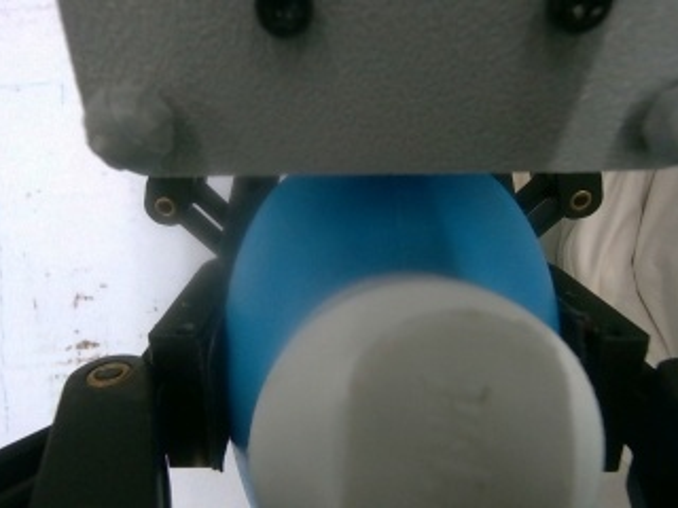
<question>what is distance between the surface at (465, 223) and the surface at (179, 233)
In centimetres, please. Digits only.</question>
<answer>28.4</answer>
<question>What's the 3D distance the surface at (130, 274) to the surface at (162, 456)? In centimetres, please. Digits only.</question>
<answer>29.7</answer>
<question>Distance of the surface at (465, 223) from the lens? In centimetres, please. Digits only.</question>
<answer>7.9</answer>
<question>camera distance: the surface at (130, 274) less than the surface at (244, 280)? Return a boolean.</question>
<answer>false</answer>
<question>Depth to the surface at (92, 379), please. In centimetres, please. Digits only.</question>
<answer>6.9</answer>
<question>which of the surface at (179, 233) and the surface at (456, 401) does the camera see from farther away</question>
<answer>surface at (179, 233)</answer>
<question>Measure the surface at (456, 401) to the surface at (244, 280), straight line. In centimetres, please. Digits only.</question>
<answer>4.2</answer>
